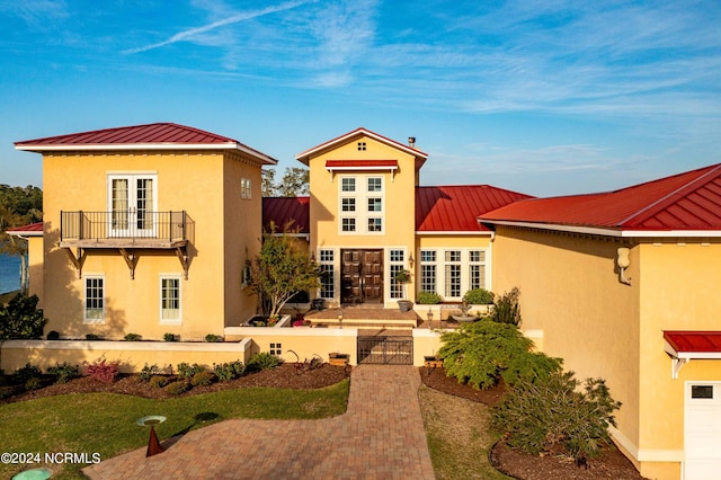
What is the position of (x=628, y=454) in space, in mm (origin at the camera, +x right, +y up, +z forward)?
(5245, -4207, 9219)

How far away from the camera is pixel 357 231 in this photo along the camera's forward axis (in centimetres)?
2084

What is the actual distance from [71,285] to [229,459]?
10142 millimetres

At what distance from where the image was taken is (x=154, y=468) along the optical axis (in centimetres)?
909

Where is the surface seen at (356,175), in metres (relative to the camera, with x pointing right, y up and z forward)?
(-0.17, 2.85, 20.67)

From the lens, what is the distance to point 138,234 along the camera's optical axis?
612 inches

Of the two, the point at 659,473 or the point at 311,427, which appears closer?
the point at 659,473

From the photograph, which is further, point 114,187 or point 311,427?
point 114,187

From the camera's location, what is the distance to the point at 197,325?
15.8 metres

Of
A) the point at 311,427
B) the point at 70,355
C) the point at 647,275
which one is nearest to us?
the point at 647,275

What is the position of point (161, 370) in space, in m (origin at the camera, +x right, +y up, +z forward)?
(-6.04, -3.95, 14.29)

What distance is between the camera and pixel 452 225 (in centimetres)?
2136

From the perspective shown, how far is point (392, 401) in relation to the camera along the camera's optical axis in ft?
40.7

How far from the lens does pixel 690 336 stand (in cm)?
859

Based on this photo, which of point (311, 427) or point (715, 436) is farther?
point (311, 427)

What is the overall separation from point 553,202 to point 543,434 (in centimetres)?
1018

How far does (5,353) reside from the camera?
573 inches

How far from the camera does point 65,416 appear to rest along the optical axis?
11.6 m

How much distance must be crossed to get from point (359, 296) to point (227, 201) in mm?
7870

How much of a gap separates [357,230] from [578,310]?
11.0m

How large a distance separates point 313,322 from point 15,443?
1039 cm

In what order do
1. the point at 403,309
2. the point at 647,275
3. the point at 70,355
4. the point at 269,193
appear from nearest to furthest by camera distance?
the point at 647,275
the point at 70,355
the point at 403,309
the point at 269,193

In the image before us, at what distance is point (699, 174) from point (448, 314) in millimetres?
10882
